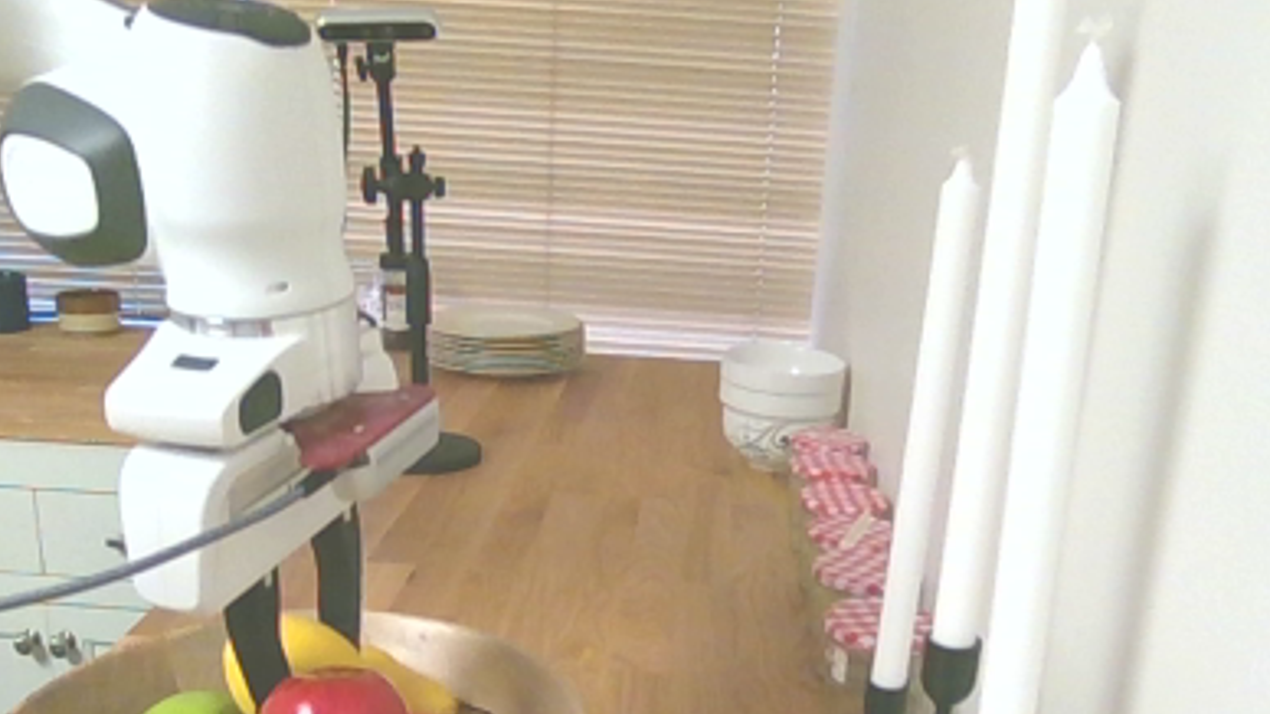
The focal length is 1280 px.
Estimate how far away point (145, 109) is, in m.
0.552
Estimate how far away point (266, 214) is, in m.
0.557
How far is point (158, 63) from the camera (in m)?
0.540
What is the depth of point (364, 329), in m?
0.699
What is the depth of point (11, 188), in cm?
60.3
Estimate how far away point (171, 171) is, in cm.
55.3
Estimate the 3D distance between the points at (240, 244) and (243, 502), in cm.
11.7
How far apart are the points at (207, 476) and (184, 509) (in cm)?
1.7
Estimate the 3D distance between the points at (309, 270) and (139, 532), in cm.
13.9
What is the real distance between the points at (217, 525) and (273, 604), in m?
0.076
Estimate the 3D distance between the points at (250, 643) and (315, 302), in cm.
18.0
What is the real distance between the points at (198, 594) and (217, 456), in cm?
6.3
